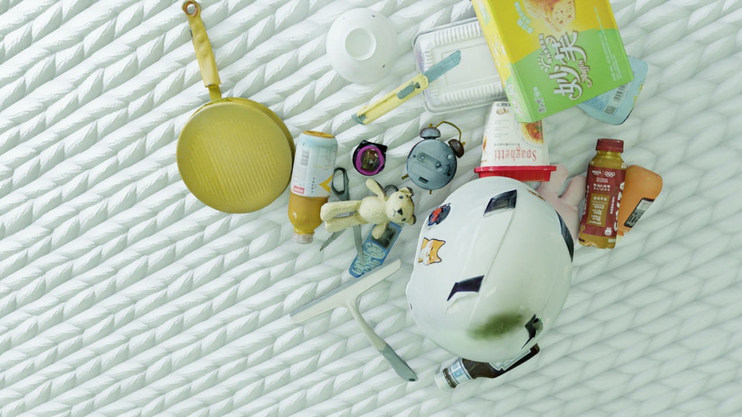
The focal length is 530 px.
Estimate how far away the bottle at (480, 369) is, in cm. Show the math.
Opposite edges: (434, 376), (539, 350)
Physical size across the view: about 19.8 cm
Apparent size = sqrt((539 - 434)^2 + (376 - 350)^2) = 108 px
Depth = focal length * physical size / apparent size = 530 * 19.8 / 108 = 97.2 cm
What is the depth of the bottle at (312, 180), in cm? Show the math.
Opposite edges: (319, 131), (301, 243)
Physical size across the view: about 19.1 cm
Apparent size = sqrt((319 - 301)^2 + (243 - 131)^2) = 113 px
Depth = focal length * physical size / apparent size = 530 * 19.1 / 113 = 89.6 cm
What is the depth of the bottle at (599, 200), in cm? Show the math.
Opposite edges: (610, 139), (595, 247)
Physical size across the view: about 17.7 cm
Apparent size = sqrt((610 - 595)^2 + (247 - 139)^2) = 109 px
Depth = focal length * physical size / apparent size = 530 * 17.7 / 109 = 86.1 cm
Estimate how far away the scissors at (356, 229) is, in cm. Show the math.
Opposite edges: (393, 185), (358, 269)
Physical size across the view: about 15.8 cm
Apparent size = sqrt((393 - 358)^2 + (269 - 185)^2) = 91 px
Depth = focal length * physical size / apparent size = 530 * 15.8 / 91 = 92.0 cm
